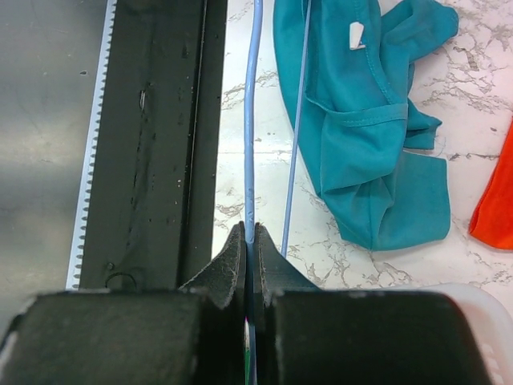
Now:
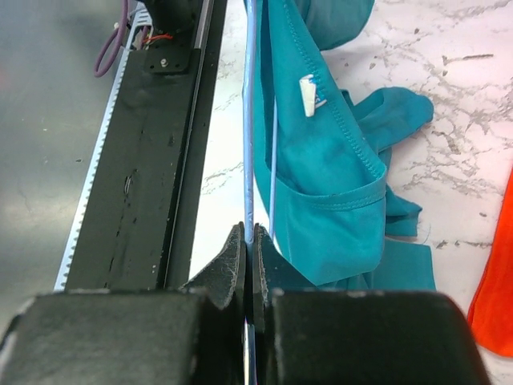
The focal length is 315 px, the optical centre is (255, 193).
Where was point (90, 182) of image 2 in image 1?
[100, 97]
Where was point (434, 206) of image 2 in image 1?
[451, 121]
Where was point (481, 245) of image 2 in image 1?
[489, 157]
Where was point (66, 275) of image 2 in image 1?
[88, 191]
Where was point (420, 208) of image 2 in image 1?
[440, 122]
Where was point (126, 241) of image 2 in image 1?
[147, 156]
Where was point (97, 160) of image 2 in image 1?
[104, 73]
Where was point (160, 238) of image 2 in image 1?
[183, 153]
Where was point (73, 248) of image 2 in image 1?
[92, 164]
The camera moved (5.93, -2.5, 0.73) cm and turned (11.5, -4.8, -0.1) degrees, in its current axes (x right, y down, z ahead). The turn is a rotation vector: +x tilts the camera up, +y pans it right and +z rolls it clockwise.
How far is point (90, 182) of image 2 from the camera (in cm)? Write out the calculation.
Same point in image 1: (100, 97)
Lens distortion: small
With the camera's turn undone = (100, 97) rotated by (-11.5, 4.8, 0.1) degrees = (137, 165)
Shift in x = 137 - 90 = 47 px
Pixels from centre = 137 - 255 = -118 px
Depth = (focal length * move right - pixels from centre * move ahead) / shift = (315 * 5.93 - (-118) * 0.73) / 47 = (1867.95 - (-86.14)) / 47 = 1954.09 / 47 = 41.6 cm
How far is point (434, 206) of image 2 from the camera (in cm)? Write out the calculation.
Same point in image 1: (451, 121)
Lens distortion: small
With the camera's turn undone = (451, 121) rotated by (-11.5, 4.8, 0.1) degrees = (484, 184)
Shift in x = 484 - 434 = 50 px
Pixels from centre = 484 - 255 = 229 px
Depth = (focal length * move right - pixels from centre * move ahead) / shift = (315 * 5.93 - 229 * 0.73) / 50 = (1867.95 - 167.17) / 50 = 1700.78 / 50 = 34.0 cm
